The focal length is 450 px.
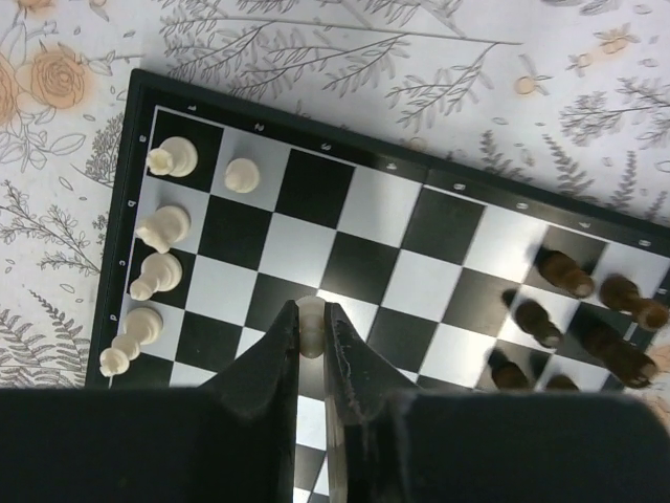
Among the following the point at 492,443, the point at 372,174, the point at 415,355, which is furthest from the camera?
the point at 415,355

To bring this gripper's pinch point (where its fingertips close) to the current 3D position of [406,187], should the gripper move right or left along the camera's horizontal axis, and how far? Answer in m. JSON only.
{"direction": "right", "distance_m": 0.040}

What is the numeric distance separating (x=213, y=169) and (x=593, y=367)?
0.220 m

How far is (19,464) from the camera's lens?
0.097ft

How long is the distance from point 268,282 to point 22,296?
0.477ft

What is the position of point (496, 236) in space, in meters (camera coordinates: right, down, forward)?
(0.078, -0.007, 0.222)

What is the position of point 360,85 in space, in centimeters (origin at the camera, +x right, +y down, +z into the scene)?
(1.2, -7.9, 21.6)

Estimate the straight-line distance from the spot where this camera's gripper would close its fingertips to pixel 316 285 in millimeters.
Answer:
79

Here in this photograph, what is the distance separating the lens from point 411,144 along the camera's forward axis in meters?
0.225

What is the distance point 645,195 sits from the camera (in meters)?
0.232

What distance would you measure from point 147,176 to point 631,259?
0.780ft

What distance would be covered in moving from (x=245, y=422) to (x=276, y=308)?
0.192 meters

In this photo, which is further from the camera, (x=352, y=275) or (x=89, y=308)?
(x=89, y=308)

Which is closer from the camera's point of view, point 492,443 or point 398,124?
point 492,443

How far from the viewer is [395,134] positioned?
0.223m

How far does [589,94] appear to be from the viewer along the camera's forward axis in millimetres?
218

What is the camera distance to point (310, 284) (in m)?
0.228

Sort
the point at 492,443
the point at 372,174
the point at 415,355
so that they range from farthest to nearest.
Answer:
1. the point at 415,355
2. the point at 372,174
3. the point at 492,443

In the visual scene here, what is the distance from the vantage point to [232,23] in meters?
0.208

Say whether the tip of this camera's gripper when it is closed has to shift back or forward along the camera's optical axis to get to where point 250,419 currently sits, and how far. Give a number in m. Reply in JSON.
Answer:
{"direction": "back", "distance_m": 0.106}

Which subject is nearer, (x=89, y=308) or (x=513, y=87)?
(x=513, y=87)

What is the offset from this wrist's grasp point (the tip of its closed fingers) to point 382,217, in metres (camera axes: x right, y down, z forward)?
(0.030, -0.036, 0.069)

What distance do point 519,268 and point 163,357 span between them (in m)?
0.190

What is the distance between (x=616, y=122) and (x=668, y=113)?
24 millimetres

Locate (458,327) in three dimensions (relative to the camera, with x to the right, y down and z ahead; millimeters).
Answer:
(63, 39, 235)

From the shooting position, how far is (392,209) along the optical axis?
0.713ft

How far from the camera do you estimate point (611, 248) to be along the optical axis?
0.224 metres
